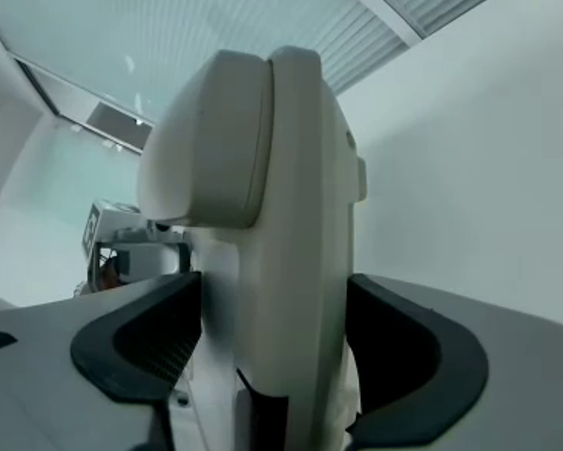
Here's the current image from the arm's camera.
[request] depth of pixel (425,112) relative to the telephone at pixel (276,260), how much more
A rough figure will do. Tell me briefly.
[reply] Measured from the camera, pixel (425,112) sits behind the telephone at pixel (276,260) by 0.23 m.
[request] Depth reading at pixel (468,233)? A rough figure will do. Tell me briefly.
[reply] The depth of pixel (468,233) is 0.23 m.
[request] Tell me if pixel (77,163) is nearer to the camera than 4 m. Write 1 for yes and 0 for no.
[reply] 1
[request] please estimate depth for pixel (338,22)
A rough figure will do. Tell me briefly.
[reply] Pixel (338,22) is at a depth of 0.37 m.
